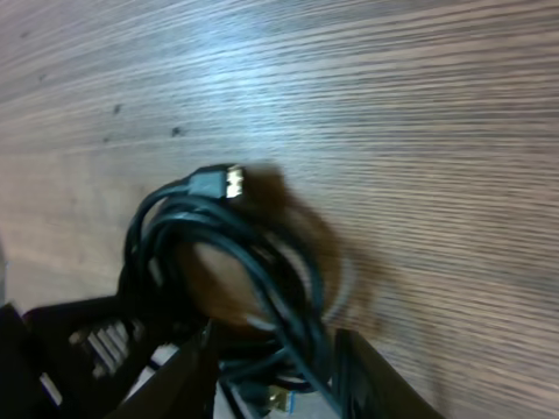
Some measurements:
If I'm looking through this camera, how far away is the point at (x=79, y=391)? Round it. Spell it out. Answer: seventeen centimetres
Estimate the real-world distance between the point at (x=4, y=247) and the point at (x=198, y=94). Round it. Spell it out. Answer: thirty centimetres
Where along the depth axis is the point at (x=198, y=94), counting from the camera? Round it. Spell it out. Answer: twenty centimetres
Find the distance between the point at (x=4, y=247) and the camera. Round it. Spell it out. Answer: thirty-seven centimetres
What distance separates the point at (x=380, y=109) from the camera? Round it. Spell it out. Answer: fifteen centimetres
